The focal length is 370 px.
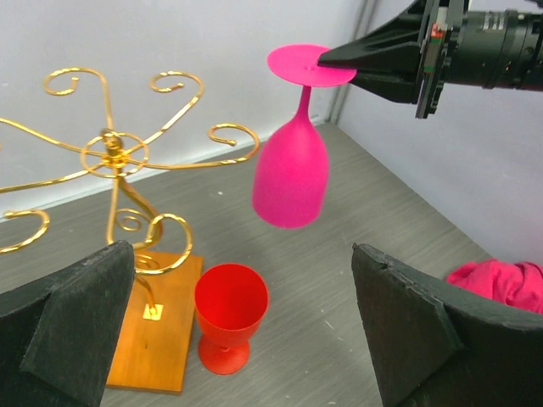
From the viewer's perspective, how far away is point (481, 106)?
699 millimetres

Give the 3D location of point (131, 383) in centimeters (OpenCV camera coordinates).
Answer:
(-18.0, 23.3, 45.8)

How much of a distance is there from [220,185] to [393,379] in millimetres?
670

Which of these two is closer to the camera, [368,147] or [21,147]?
[21,147]

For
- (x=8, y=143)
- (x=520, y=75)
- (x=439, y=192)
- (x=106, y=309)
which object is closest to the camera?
(x=106, y=309)

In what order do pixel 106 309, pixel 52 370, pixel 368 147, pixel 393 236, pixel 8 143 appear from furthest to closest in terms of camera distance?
pixel 368 147
pixel 393 236
pixel 8 143
pixel 106 309
pixel 52 370

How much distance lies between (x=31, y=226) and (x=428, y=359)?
70.0cm

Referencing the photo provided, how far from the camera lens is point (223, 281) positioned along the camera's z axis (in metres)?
0.448

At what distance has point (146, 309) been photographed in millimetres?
529

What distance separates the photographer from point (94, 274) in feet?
0.354

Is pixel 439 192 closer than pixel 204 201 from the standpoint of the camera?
No

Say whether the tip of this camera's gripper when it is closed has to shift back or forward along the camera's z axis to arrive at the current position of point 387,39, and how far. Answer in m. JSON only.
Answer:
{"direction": "forward", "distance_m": 0.157}

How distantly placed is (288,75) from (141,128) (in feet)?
1.551

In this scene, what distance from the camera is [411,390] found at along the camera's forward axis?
0.320ft

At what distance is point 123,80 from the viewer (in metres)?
0.607

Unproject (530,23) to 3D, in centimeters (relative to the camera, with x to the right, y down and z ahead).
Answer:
(19.1, -13.3, 28.1)

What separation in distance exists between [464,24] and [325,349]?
45.0cm

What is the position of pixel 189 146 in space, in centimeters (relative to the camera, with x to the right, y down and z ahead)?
(-17.9, -12.5, 78.9)

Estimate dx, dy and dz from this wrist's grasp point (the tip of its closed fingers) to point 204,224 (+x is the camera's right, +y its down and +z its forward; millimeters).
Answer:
(-114, 20, 532)

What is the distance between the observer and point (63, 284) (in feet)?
0.304

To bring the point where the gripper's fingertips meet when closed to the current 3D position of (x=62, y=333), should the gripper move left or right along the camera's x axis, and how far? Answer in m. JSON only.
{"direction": "left", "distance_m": 0.041}

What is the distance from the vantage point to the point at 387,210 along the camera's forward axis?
0.784m

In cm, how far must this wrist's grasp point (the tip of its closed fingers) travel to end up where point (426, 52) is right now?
22.6

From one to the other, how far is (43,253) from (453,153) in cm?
79.7

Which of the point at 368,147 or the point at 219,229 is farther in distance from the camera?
the point at 368,147

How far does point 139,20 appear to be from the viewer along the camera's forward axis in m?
0.560

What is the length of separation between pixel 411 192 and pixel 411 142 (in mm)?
112
